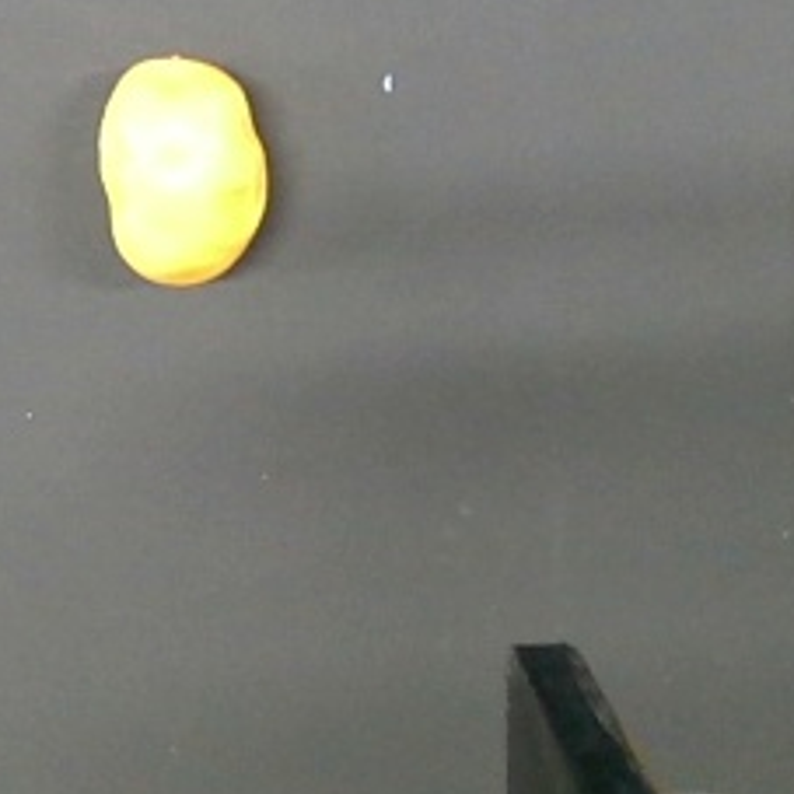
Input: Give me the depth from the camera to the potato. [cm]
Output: Estimated at 54.4 cm.
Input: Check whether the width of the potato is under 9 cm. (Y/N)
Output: Y
